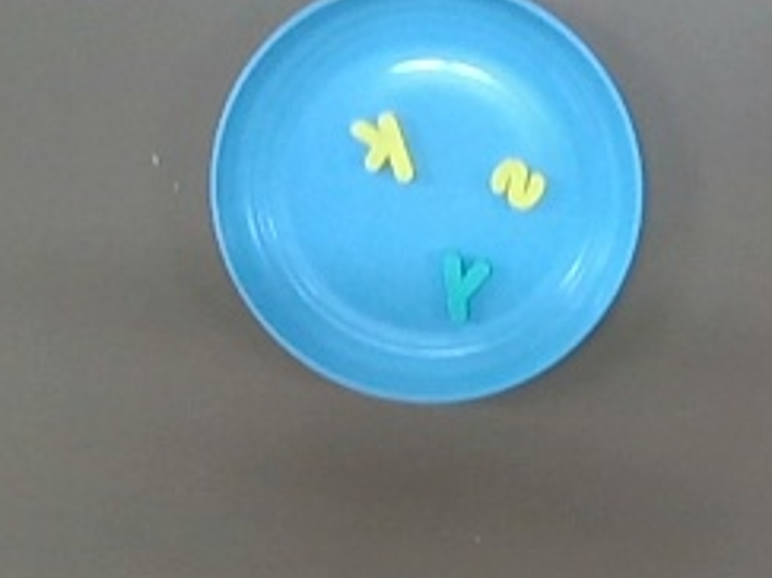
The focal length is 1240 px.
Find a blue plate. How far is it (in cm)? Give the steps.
Location: (427, 166)
Endpoints: (211, 188), (643, 188)
Size in the image = 643 - 211 = 432 px
Real size: about 19.9 cm
Depth = focal length * real size / size in the image = 1240 * 19.9 / 432 = 57.1 cm
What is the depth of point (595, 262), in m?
0.58
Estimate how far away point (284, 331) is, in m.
0.58
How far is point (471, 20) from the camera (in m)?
0.57
